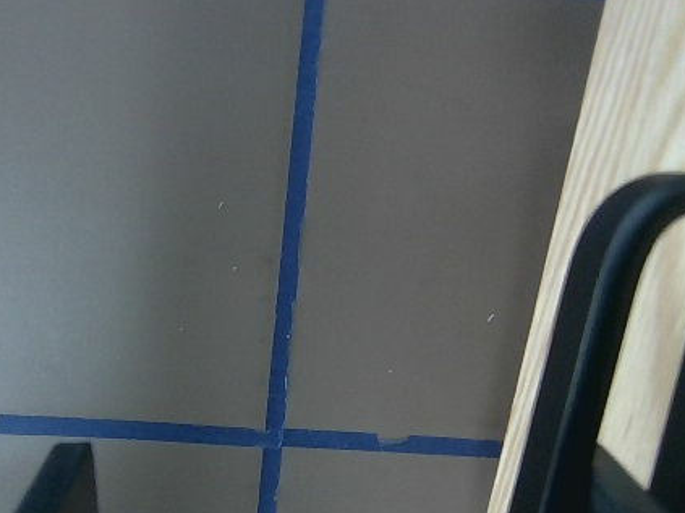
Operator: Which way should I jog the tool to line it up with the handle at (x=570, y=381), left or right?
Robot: right
